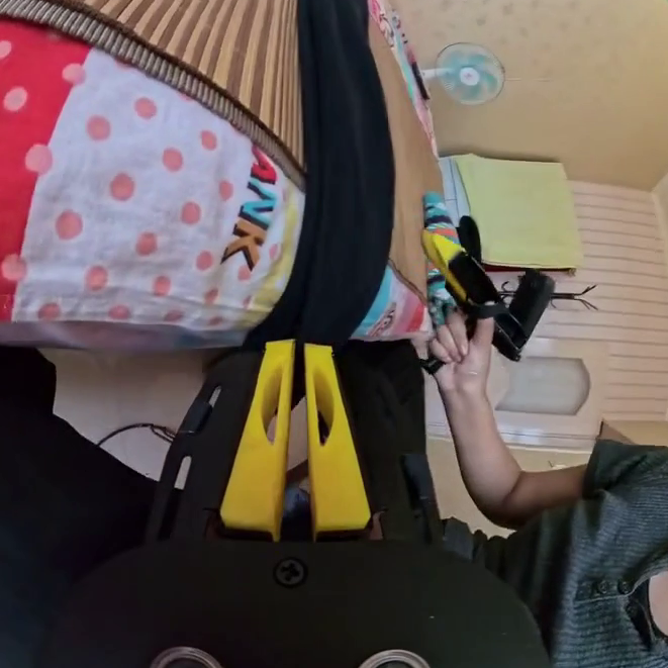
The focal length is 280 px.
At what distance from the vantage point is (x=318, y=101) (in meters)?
0.17

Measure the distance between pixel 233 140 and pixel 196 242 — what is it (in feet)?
0.17

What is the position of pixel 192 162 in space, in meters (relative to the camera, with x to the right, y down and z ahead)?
(-0.056, -0.072, 0.096)

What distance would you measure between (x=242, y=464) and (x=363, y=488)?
0.03 m

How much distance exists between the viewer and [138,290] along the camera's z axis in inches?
3.98

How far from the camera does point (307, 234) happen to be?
184 millimetres

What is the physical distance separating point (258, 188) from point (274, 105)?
61 mm

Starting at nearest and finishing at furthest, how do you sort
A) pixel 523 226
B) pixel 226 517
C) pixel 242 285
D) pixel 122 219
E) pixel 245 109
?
pixel 226 517 → pixel 122 219 → pixel 245 109 → pixel 242 285 → pixel 523 226

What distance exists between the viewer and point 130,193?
0.255ft

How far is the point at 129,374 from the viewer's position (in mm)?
660

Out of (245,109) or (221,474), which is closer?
(221,474)

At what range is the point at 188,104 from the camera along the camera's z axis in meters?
0.09

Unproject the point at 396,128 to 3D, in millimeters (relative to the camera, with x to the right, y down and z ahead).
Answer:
(153, -466, 555)

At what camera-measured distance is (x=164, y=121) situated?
79 millimetres

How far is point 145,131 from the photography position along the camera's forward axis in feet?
0.24

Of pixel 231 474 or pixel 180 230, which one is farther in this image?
pixel 180 230

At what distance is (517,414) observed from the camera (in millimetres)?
2402

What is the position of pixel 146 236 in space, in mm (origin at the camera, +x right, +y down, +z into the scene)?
(-70, -38, 91)

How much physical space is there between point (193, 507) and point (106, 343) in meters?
0.12

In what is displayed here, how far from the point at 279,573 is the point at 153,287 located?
0.377 ft

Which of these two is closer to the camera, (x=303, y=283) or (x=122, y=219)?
(x=122, y=219)

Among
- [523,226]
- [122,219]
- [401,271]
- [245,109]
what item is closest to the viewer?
[122,219]

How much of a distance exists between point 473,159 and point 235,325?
2.56 meters
